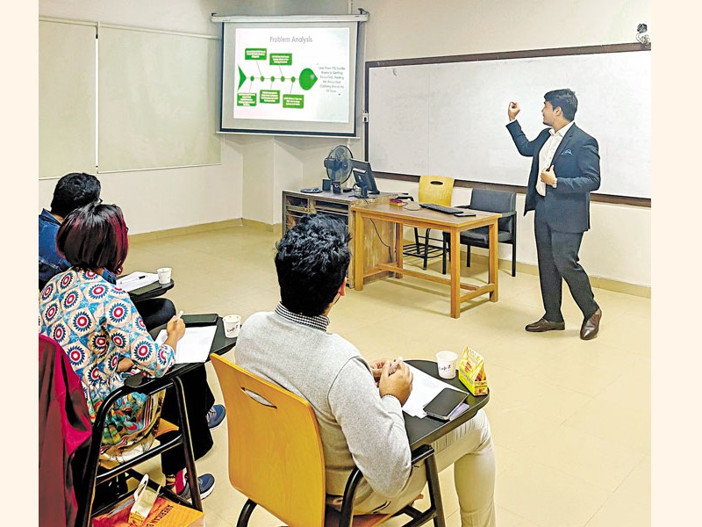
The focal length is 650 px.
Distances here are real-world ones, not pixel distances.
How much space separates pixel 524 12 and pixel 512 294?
2366mm

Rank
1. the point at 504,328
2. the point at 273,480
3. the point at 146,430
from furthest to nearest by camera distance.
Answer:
the point at 504,328
the point at 146,430
the point at 273,480

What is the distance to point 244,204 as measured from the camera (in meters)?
7.83

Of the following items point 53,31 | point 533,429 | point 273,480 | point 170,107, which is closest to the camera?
point 273,480

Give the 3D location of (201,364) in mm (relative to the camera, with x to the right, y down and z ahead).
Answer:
(-469, 318, 2046)

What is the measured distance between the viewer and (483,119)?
5.80 m

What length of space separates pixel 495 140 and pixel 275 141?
264cm

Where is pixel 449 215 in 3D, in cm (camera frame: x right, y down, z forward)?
(71, -35, 474)

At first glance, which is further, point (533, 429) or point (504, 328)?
point (504, 328)

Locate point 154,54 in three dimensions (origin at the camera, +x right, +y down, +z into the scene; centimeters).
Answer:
(-200, -213, 664)

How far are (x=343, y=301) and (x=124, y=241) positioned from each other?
2.91 metres

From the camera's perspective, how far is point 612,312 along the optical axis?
469cm

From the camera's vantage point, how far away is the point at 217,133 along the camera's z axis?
7.38 metres

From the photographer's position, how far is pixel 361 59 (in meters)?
6.70

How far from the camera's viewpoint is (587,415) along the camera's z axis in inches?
121

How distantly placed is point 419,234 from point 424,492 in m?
4.35

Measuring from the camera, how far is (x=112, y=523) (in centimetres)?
197

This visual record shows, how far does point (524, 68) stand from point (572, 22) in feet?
1.68

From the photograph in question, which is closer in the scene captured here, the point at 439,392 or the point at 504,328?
the point at 439,392

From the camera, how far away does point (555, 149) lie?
3.98 m

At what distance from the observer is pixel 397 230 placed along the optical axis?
18.0ft

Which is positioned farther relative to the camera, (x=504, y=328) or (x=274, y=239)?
(x=274, y=239)

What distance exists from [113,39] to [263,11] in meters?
1.85
